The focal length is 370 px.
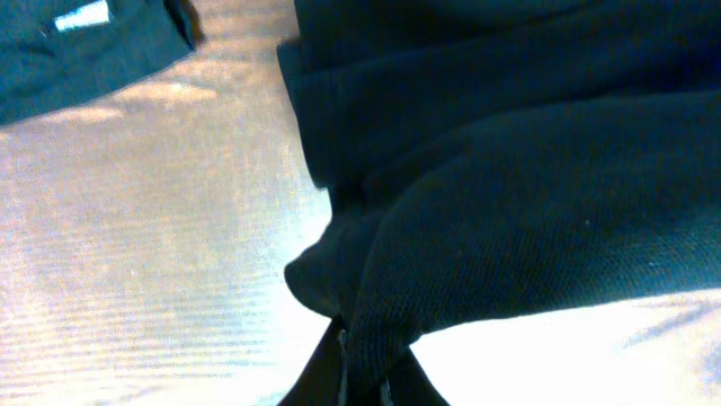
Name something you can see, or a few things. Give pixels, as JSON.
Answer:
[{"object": "cloth", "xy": [507, 203]}]

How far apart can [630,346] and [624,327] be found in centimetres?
1.4

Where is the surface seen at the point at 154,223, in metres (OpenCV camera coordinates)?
(-0.133, 0.013, 0.232)

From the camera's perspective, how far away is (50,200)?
0.23 metres

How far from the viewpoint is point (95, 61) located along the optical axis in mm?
206

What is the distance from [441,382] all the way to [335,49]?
218 millimetres

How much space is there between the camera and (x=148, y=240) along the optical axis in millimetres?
234

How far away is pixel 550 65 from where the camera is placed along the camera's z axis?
0.20 m

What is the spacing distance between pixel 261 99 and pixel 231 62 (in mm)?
28

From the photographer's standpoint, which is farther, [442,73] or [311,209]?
[311,209]

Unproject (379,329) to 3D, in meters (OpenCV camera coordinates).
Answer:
(0.003, 0.027, 0.079)

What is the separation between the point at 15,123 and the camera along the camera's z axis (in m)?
0.23

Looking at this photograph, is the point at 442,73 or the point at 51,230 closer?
the point at 442,73

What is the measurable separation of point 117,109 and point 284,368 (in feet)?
0.64

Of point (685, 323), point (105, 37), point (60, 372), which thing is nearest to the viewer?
point (105, 37)

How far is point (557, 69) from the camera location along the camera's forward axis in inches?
7.74

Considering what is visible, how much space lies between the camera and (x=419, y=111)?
0.20 meters

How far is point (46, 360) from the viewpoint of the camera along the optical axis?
0.25m
